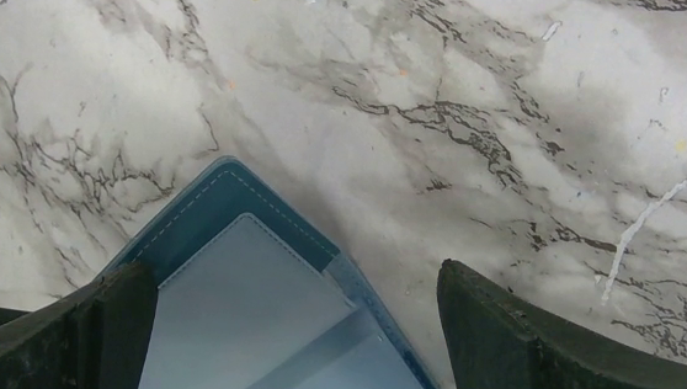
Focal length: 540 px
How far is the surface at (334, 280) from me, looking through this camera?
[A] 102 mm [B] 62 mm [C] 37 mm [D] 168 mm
D

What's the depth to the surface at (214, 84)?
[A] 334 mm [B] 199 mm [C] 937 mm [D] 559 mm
B

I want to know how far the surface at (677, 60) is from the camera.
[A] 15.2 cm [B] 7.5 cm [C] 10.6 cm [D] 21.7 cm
A

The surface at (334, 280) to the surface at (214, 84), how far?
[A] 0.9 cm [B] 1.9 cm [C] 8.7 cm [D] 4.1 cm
C

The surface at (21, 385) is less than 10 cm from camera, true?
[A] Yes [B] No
A

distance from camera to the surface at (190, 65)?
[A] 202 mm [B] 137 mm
A

